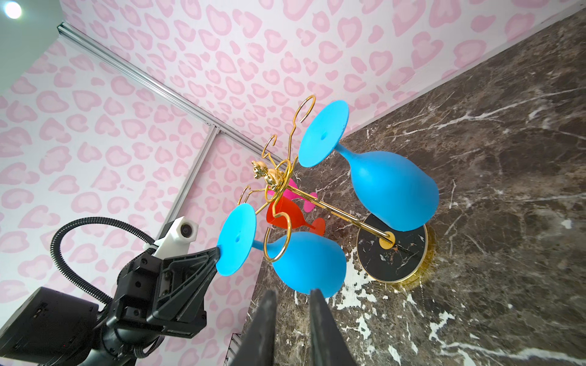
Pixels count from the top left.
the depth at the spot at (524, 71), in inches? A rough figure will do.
Its depth is about 14 in.
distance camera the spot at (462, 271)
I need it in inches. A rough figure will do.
I'd say 13 in.
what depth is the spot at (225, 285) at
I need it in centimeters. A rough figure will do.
Somewhere near 84 cm.
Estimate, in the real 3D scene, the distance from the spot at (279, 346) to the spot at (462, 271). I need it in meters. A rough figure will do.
Straight line: 0.50 m.
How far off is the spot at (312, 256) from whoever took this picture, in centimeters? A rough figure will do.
Roughly 25 cm.
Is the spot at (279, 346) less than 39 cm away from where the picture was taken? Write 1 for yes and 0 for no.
0
